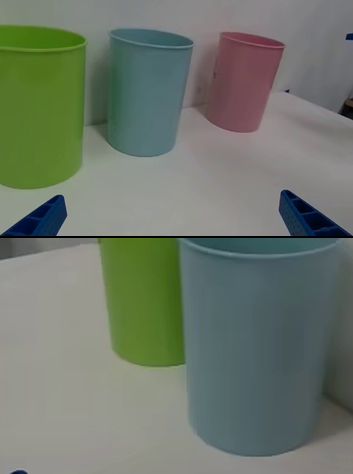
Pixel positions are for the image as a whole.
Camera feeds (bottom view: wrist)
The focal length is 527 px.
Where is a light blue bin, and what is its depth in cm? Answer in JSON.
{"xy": [257, 329], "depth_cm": 48.1}
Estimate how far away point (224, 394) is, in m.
0.525
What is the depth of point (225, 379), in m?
0.517
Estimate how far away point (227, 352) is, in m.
0.500
